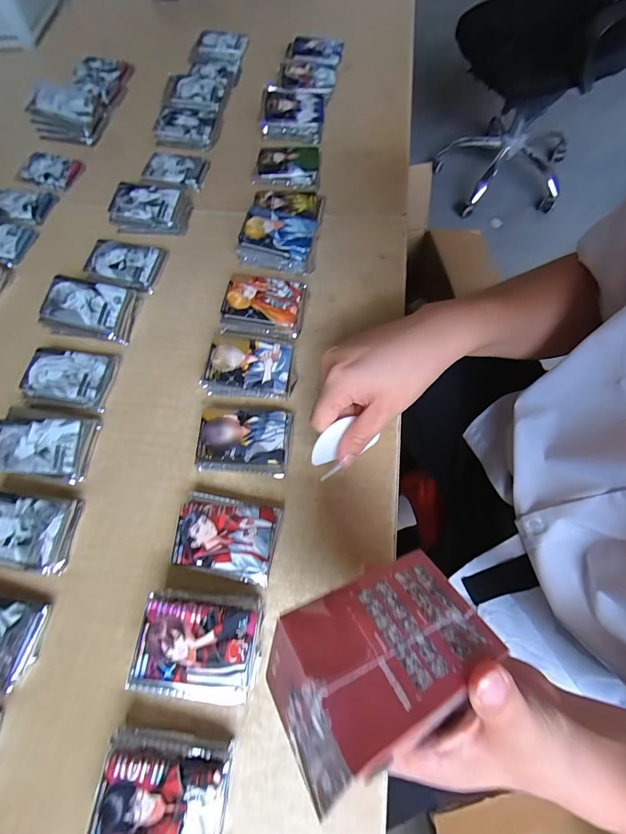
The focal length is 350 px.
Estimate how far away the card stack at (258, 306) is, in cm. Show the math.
Edge pixels: (222, 300), (304, 311)
Real span ≈ 9.4 cm
Span in pixels = √((304 − 222)² + (311 − 300)²) = 83 px
Distance from the camera = focal length × real span / span in pixels = 350 × 9.4 / 83 = 39.6 cm
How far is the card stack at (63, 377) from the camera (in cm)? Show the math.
Edge pixels: (24, 371), (111, 386)
Real span ≈ 9.7 cm
Span in pixels = √((111 − 24)² + (386 − 371)²) = 88 px
Distance from the camera = focal length × real span / span in pixels = 350 × 9.7 / 88 = 38.6 cm
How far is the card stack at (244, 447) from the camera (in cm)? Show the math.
Edge pixels: (197, 444), (289, 443)
Real span ≈ 9.2 cm
Span in pixels = √((289 − 197)² + (444 − 443)²) = 92 px
Distance from the camera = focal length × real span / span in pixels = 350 × 9.2 / 92 = 35.0 cm
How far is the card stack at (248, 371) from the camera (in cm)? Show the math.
Edge pixels: (202, 373), (296, 378)
Real span ≈ 9.9 cm
Span in pixels = √((296 − 202)² + (378 − 373)²) = 94 px
Distance from the camera = focal length × real span / span in pixels = 350 × 9.9 / 94 = 36.9 cm
